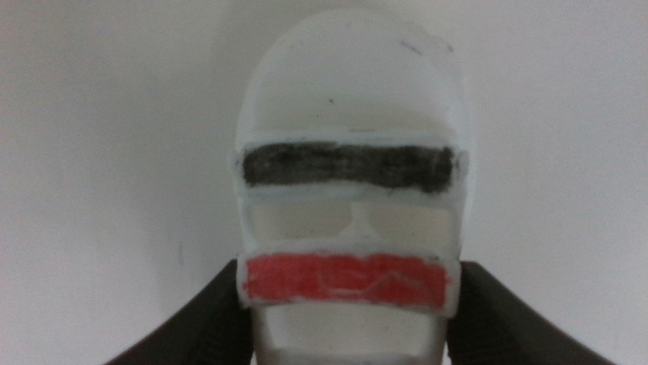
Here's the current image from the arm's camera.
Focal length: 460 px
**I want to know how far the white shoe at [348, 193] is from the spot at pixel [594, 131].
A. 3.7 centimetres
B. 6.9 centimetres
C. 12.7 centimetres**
B

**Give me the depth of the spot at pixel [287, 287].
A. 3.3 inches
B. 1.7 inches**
A

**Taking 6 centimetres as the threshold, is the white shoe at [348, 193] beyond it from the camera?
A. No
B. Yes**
B

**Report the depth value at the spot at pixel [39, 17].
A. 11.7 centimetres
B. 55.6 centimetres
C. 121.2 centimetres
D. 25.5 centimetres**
A

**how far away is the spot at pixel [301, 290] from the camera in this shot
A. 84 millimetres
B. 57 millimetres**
A

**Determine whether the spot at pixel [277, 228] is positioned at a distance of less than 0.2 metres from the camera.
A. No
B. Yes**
B

